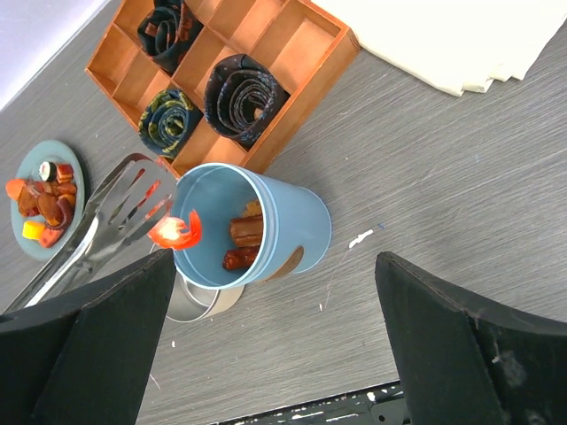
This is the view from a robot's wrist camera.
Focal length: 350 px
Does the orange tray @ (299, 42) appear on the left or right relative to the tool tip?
Hmm, right.
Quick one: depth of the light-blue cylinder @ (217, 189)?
The camera is 336 millimetres from the light-blue cylinder @ (217, 189).
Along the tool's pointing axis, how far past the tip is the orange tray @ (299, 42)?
356 millimetres more.
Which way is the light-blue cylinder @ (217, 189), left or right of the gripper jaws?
Going by the photo, left.
